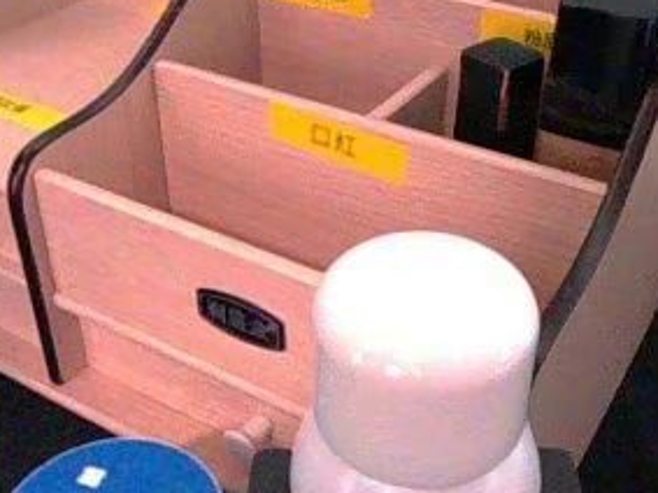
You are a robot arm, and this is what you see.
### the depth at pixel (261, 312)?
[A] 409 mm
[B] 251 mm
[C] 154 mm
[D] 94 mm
B

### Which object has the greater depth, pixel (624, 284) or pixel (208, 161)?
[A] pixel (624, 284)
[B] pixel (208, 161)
B

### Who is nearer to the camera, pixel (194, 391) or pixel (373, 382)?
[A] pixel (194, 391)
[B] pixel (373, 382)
B

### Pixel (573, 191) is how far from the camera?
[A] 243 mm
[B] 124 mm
A

